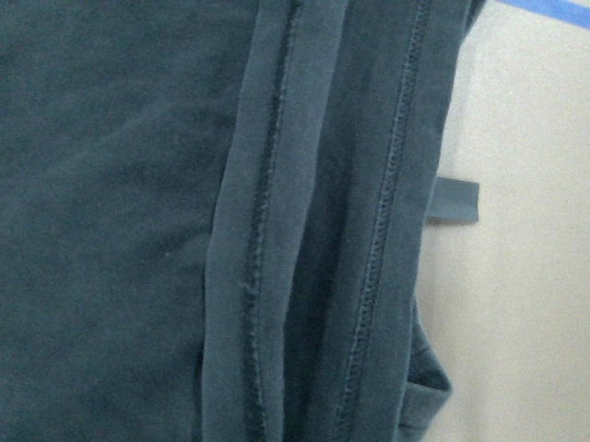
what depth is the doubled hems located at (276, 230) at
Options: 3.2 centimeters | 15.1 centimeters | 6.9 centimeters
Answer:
15.1 centimeters
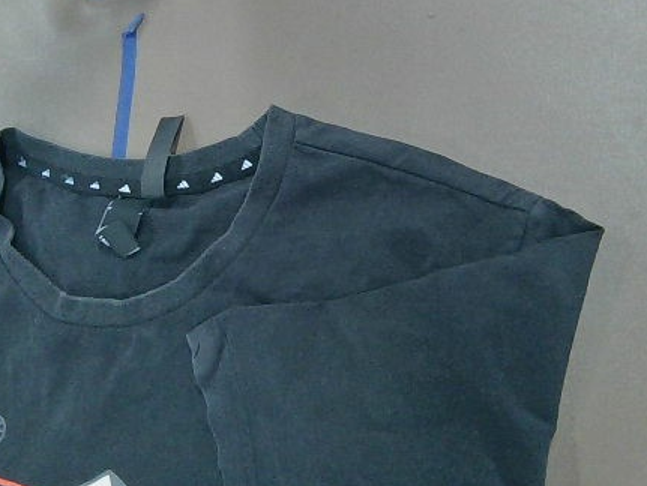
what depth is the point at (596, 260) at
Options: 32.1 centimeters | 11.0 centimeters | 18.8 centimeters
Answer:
32.1 centimeters
